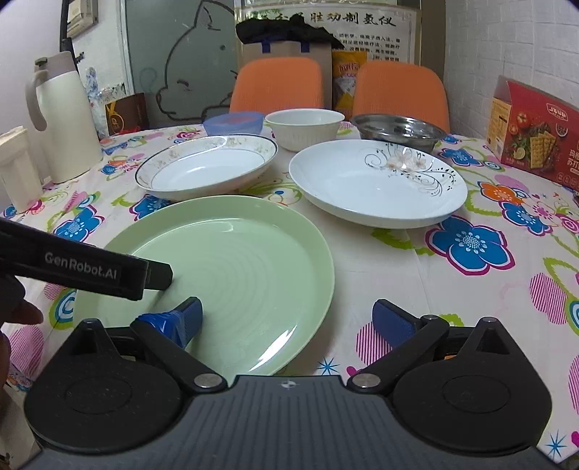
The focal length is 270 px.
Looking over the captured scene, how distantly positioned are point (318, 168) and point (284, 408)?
270 mm

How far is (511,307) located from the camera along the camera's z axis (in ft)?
0.461

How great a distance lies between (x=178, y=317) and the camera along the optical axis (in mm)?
104

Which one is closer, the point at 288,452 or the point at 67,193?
the point at 288,452

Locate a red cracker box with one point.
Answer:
[536,133]

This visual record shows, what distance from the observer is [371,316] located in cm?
15.4

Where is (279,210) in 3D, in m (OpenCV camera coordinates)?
(-0.008, -0.021, 0.217)

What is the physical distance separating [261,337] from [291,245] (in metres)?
0.081

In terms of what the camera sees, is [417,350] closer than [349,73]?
Yes

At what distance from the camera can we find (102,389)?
43mm

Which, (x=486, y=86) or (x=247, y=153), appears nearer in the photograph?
(x=247, y=153)

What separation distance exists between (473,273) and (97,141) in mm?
634

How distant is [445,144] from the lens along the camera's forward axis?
420 millimetres

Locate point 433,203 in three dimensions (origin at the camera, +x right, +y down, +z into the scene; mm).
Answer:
(141, -32, 239)

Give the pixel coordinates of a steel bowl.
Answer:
[398,130]

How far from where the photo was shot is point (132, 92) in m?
1.444

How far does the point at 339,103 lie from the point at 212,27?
877 mm

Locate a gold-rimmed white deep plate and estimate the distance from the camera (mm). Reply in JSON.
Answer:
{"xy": [206, 170], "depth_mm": 332}

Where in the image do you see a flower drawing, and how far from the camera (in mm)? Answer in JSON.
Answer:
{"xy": [405, 161], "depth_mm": 301}

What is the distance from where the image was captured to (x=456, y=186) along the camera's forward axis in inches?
9.20

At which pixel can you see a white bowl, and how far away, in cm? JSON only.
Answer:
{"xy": [304, 128], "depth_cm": 32.6}

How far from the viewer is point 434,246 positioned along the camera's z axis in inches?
7.86

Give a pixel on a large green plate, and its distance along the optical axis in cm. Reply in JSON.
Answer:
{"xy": [235, 267], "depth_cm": 19.2}
